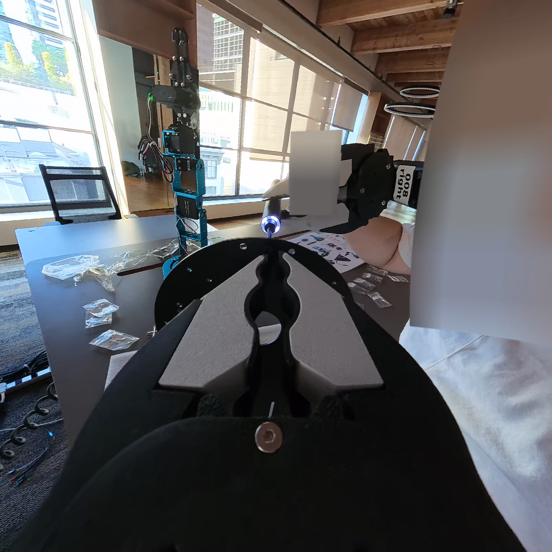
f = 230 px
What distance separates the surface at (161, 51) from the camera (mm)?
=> about 2467 mm
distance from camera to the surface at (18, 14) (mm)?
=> about 2049 mm
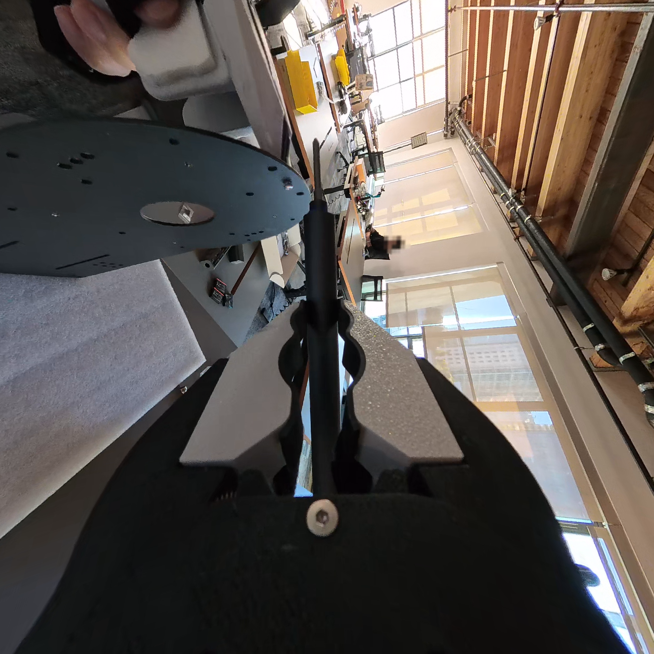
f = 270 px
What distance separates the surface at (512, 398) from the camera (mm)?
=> about 3381 mm
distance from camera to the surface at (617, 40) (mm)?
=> about 2632 mm
